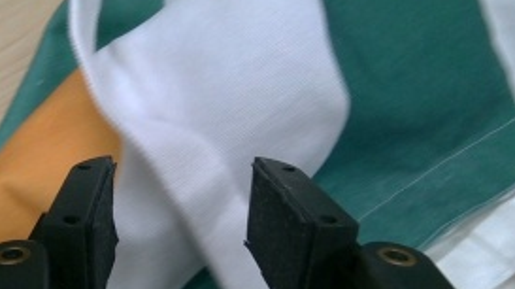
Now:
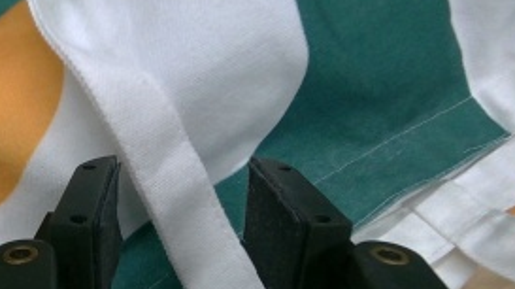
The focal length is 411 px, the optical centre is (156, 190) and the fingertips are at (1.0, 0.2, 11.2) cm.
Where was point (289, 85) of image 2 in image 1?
[332, 130]
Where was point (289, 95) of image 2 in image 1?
[332, 139]
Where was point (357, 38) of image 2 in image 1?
[397, 76]
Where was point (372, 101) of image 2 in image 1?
[417, 131]
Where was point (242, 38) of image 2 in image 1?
[283, 95]
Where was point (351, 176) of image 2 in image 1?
[401, 206]
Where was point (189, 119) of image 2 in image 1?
[239, 175]
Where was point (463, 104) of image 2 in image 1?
[513, 122]
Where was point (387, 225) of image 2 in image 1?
[441, 251]
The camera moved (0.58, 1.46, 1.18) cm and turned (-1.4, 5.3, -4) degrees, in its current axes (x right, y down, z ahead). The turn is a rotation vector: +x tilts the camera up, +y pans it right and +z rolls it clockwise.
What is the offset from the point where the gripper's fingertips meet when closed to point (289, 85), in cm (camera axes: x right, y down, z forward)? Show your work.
In image 1: (332, 130)
Lens distortion: small
With the camera's turn undone = (332, 130) rotated by (1.4, -5.3, 4) degrees = (293, 133)
Disparity in y = 133 - 85 = 48 px
Pixels from centre = 133 - 190 = -57 px
Depth = (focal length * move down - pixels from centre * move ahead) / disparity = (411 * 1.46 - (-57) * 1.18) / 48 = (600.06 - (-67.26)) / 48 = 667.32 / 48 = 13.9 cm
Right of the camera = (x - centre x) * depth / focal length = (289 - 156) * 13.9 / 411 = 4.5 cm
Down from the camera = (y - centre y) * depth / focal length = (85 - 190) * 13.9 / 411 = -3.6 cm
Offset = (right, down, depth) - fingertips = (4.5, -3.6, 13.9) - (1.0, 0.2, 11.2) = (3.5, -3.8, 2.7) cm
Would closing now pinch that exact spot? no
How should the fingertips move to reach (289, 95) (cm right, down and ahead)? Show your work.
In image 1: (332, 139)
Lens distortion: small
With the camera's turn undone = (332, 139) rotated by (1.4, -5.3, 4) degrees = (292, 141)
Disparity in y = 141 - 95 = 46 px
Pixels from centre = 141 - 190 = -49 px
Depth = (focal length * move down - pixels from centre * move ahead) / disparity = (411 * 1.46 - (-49) * 1.18) / 46 = (600.06 - (-57.82)) / 46 = 657.88 / 46 = 14.3 cm
Right of the camera = (x - centre x) * depth / focal length = (289 - 156) * 14.3 / 411 = 4.6 cm
Down from the camera = (y - centre y) * depth / focal length = (95 - 190) * 14.3 / 411 = -3.3 cm
Offset = (right, down, depth) - fingertips = (4.6, -3.3, 14.3) - (1.0, 0.2, 11.2) = (3.6, -3.5, 3.1) cm
Would closing now pinch that exact spot? no
